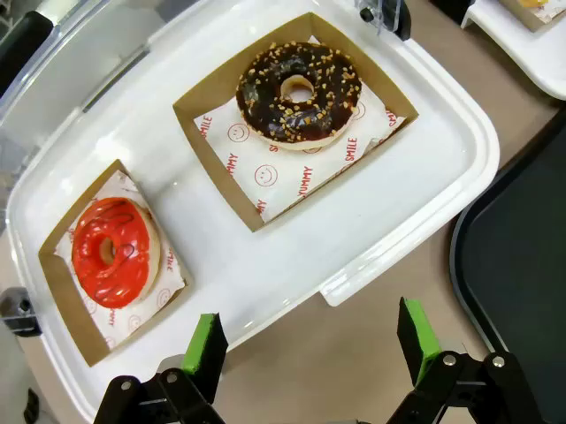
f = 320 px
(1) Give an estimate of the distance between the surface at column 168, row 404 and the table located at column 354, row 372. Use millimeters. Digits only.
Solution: 173
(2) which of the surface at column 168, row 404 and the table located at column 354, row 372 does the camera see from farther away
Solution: table located at column 354, row 372
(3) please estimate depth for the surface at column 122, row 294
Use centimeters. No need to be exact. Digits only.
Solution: 23
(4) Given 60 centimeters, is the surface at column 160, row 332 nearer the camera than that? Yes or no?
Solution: yes
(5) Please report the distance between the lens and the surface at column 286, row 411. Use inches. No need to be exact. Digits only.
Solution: 9
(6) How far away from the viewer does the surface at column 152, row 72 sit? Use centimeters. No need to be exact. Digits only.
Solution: 29
